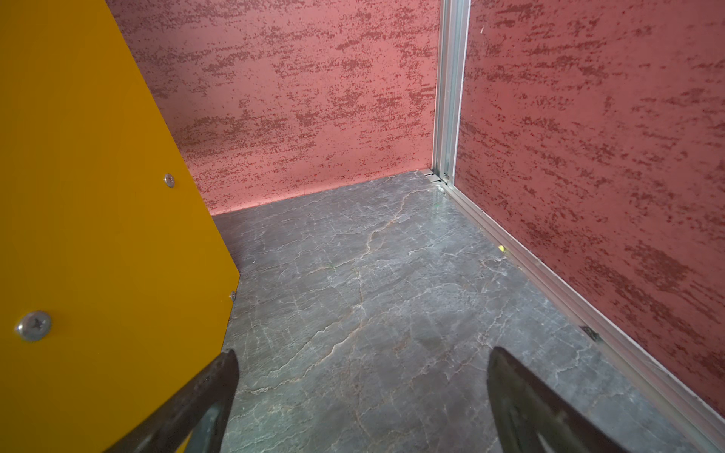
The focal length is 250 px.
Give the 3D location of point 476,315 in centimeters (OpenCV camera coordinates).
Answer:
(11.0, 8.4, 23.8)

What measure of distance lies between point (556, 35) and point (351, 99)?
0.888 feet

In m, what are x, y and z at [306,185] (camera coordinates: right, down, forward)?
(-0.099, -0.062, 0.487)

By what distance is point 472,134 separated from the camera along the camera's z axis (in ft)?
1.420

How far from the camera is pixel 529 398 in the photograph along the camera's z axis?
7.0cm

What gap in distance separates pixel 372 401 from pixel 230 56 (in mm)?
427

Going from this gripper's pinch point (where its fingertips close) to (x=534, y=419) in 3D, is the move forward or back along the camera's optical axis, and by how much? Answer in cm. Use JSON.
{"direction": "back", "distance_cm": 2.9}

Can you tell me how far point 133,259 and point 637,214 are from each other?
0.392 m

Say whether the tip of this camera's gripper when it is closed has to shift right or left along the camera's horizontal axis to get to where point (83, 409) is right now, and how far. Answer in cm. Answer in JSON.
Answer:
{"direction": "left", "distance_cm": 12.0}

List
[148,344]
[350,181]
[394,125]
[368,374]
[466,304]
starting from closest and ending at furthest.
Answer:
[148,344] < [368,374] < [466,304] < [394,125] < [350,181]

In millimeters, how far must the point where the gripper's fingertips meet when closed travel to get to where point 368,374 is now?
134

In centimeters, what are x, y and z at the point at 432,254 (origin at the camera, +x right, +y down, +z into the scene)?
(8.9, 3.8, 30.6)

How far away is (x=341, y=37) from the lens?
379mm

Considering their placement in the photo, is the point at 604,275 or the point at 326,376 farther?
the point at 604,275

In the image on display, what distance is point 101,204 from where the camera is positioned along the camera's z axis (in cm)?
14.3

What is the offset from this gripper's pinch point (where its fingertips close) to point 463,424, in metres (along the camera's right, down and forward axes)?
(0.074, 0.082, 0.082)

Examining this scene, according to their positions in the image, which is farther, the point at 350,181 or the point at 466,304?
the point at 350,181

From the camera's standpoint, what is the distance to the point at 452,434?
0.173 meters

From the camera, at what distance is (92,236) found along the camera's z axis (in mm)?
134

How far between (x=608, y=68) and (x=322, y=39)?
1.100 feet

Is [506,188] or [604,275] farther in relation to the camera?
[506,188]

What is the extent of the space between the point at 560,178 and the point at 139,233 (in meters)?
0.398

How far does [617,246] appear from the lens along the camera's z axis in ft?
0.808

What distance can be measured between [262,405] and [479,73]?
0.469m

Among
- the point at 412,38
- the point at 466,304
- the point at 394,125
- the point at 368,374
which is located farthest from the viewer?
the point at 394,125

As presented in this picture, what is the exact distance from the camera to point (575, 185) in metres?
0.276

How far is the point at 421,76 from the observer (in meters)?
0.439
